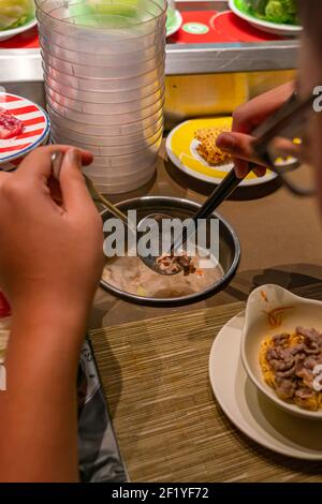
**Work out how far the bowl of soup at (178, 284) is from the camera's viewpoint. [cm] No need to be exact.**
~103 cm

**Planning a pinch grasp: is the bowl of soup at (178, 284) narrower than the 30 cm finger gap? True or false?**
true

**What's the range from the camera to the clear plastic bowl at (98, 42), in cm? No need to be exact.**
~100 cm

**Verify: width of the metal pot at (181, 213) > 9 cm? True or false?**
true

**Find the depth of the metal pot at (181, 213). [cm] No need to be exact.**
~112 cm

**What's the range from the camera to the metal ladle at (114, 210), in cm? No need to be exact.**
~95 cm

